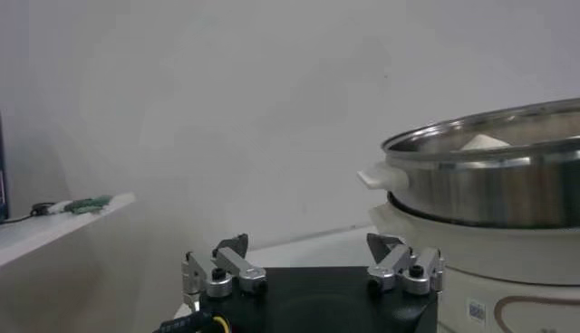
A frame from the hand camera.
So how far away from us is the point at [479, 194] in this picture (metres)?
0.270
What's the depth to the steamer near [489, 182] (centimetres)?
26.3
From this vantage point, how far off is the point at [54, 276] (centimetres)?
80.7
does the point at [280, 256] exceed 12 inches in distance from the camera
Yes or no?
Yes.
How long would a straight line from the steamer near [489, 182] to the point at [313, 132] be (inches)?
17.8
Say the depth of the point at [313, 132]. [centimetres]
68.5
